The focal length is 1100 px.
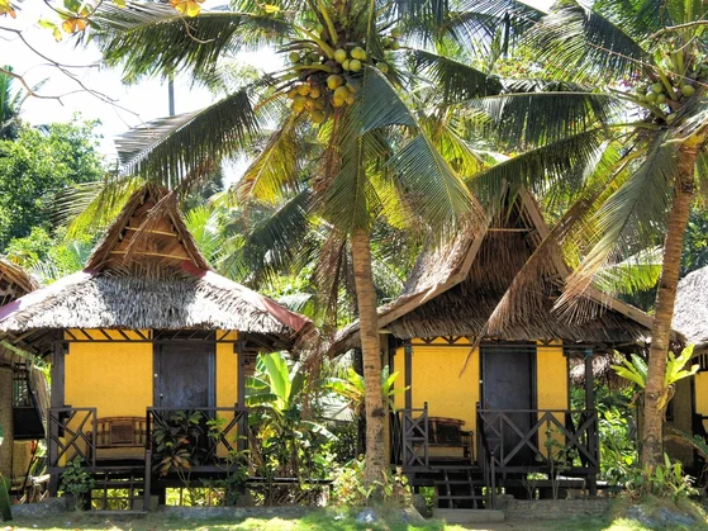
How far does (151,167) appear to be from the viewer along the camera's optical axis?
480 inches

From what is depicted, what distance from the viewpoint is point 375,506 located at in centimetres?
1269

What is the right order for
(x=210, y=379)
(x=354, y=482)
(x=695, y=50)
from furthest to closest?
(x=210, y=379) → (x=354, y=482) → (x=695, y=50)

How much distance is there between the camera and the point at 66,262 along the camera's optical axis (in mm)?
20931

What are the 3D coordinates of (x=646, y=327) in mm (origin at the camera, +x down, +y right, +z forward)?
(836, 3939, 14821)

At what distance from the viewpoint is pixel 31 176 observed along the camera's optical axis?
27.9 metres

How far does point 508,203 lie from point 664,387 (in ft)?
10.9

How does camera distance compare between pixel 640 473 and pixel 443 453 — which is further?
pixel 443 453

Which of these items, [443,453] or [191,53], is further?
[443,453]

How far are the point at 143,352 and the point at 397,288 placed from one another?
7184 millimetres

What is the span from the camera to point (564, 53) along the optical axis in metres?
13.4

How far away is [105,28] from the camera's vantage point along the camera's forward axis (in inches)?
468

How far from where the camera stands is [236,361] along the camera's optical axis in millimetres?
15454

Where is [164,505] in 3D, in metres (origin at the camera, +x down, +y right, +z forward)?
(3.06, -2.43, 14.04)

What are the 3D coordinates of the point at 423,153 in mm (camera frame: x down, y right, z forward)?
(-1117, 698, 11026)

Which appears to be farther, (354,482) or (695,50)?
(354,482)

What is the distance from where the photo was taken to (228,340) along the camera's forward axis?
1520cm

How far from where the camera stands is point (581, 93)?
1296 centimetres

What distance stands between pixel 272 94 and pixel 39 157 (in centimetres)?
1610

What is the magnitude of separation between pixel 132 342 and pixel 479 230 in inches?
199

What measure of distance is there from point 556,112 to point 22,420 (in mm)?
9506

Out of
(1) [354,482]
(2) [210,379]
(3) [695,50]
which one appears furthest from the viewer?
(2) [210,379]

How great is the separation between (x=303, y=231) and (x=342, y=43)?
15.6 feet
